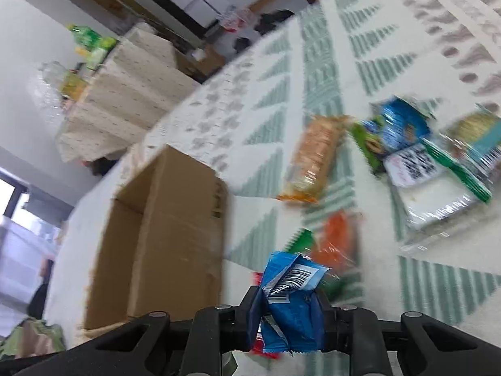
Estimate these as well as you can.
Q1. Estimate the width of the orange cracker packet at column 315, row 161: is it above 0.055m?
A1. No.

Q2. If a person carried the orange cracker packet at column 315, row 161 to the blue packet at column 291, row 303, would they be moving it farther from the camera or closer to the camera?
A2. closer

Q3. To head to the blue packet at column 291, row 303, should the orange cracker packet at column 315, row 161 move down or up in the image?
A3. down

